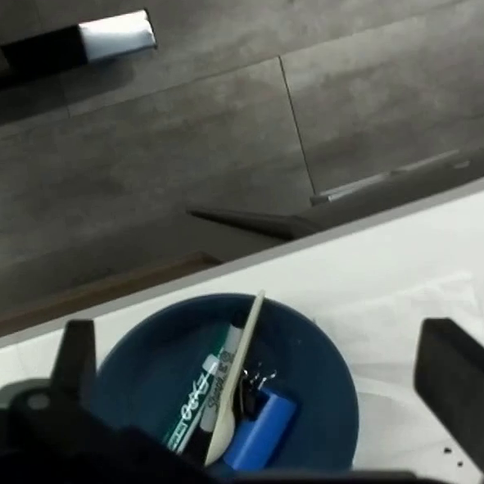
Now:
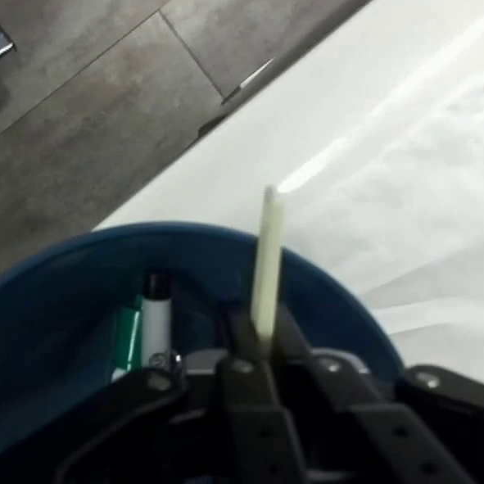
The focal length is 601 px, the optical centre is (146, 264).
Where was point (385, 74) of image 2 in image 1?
[414, 253]
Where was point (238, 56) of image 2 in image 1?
[327, 118]
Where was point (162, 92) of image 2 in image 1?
[254, 123]
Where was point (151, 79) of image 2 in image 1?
[250, 109]
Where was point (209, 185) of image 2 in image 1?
[297, 275]
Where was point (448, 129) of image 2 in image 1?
[435, 295]
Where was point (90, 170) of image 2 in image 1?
[171, 163]
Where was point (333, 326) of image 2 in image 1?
[334, 376]
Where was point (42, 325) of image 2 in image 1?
[196, 319]
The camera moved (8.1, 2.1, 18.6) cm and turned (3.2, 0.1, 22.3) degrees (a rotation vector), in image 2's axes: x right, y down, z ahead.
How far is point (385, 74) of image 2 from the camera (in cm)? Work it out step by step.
In image 1: (414, 253)
Lens distortion: small
Without the rotation = (414, 253) rotated by (-3.2, -0.1, -22.3) degrees = (394, 186)
Parallax in y = 186 - 74 = 112 px
Pixels from centre = 186 - 264 = -78 px
Depth = (focal length * move down - pixels from centre * move ahead) / parallax = (601 * 2.1 - (-78) * 18.6) / 112 = (1262.1 - (-1450.8)) / 112 = 2712.9 / 112 = 24.2 cm
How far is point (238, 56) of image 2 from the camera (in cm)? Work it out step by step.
In image 1: (327, 118)
Lens distortion: small
Without the rotation = (327, 118) rotated by (-3.2, -0.1, -22.3) degrees = (262, 96)
Parallax in y = 96 - 56 = 40 px
Pixels from centre = 96 - 264 = -168 px
Depth = (focal length * move down - pixels from centre * move ahead) / parallax = (601 * 2.1 - (-168) * 18.6) / 40 = (1262.1 - (-3124.8)) / 40 = 4386.9 / 40 = 109.7 cm
